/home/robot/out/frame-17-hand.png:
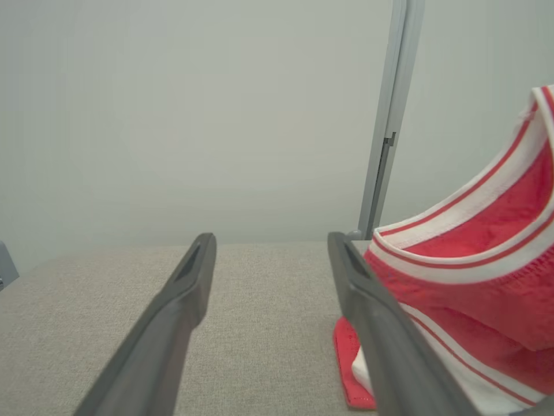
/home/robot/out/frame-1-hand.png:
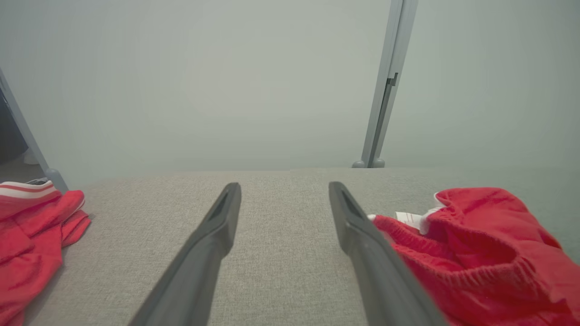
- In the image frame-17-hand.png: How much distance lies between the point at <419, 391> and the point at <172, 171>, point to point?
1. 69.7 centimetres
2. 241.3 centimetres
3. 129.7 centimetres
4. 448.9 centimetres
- 1. 69.7 centimetres
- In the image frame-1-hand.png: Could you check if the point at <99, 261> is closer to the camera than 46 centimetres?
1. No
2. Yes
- 2. Yes
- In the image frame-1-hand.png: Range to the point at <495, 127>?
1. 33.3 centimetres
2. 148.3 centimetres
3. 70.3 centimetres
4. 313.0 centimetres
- 3. 70.3 centimetres
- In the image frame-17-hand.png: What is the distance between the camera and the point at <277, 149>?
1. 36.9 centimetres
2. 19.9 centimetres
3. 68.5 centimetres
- 3. 68.5 centimetres
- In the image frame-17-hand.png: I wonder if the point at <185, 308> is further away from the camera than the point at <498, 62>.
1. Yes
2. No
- 2. No
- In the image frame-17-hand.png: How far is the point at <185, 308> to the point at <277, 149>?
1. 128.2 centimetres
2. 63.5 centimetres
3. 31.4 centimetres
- 2. 63.5 centimetres
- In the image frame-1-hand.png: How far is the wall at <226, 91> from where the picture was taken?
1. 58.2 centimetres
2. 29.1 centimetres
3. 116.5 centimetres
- 1. 58.2 centimetres
